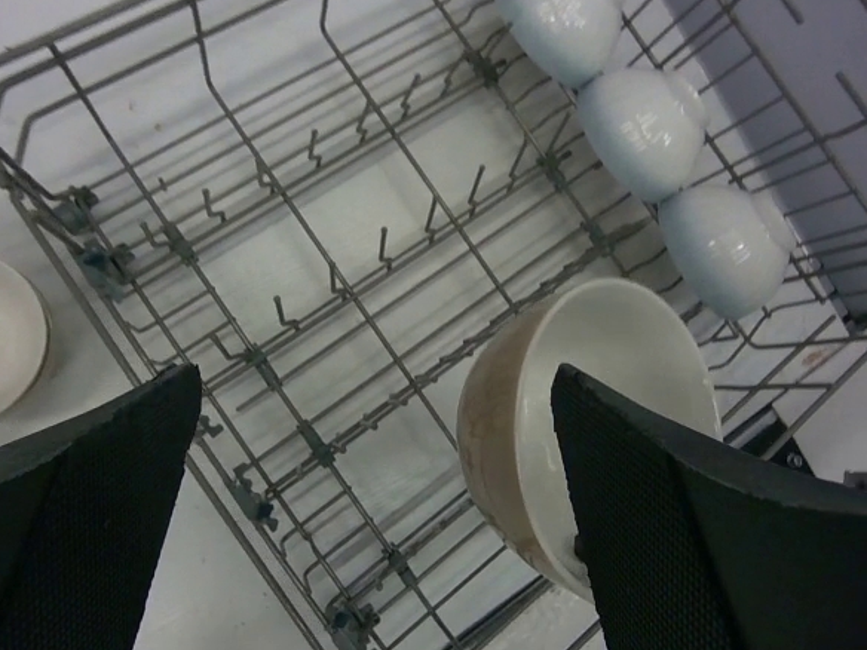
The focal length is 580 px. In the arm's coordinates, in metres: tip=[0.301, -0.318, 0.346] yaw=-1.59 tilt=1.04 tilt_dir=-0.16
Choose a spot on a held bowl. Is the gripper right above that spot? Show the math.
Held bowl: at (585, 339)
Spot straight below the gripper: (293, 409)
Offset right in the image ≈ 0.107 m
Offset up in the image ≈ 0.028 m
Image right, in the arm's axes = (cos(yaw), sin(yaw)) = (cos(-1.59), sin(-1.59)) = (-0.019, -1.000)
Image up, in the arm's axes = (-sin(yaw), cos(yaw)) = (1.000, -0.019)
Move = offset right · image right + offset up · image up = 0.107 · (-0.019, -1.000) + 0.028 · (1.000, -0.019) = (0.026, -0.108) m
Goal = tip + move = (0.301, -0.318) + (0.026, -0.108) = (0.327, -0.426) m
Distance to move = √(0.026² + (-0.108)²) = 0.111 m
Lined up (within 0.02 m)? 0.111 ≥ 0.02, so no
